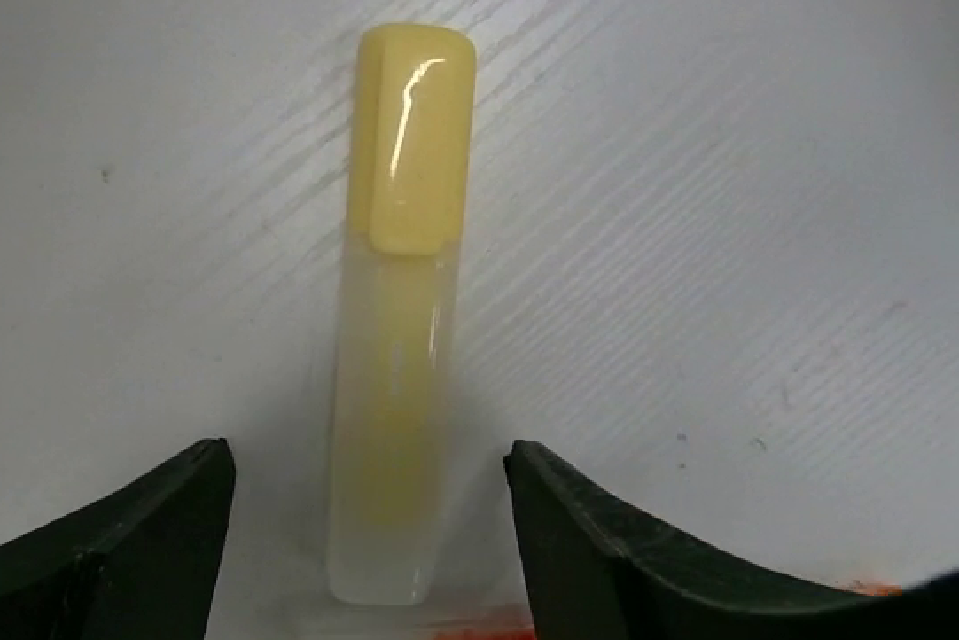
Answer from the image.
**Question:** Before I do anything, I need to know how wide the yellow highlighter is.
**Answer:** 23 millimetres

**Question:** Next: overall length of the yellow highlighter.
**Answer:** 122 millimetres

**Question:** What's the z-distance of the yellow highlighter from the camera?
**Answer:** 134 millimetres

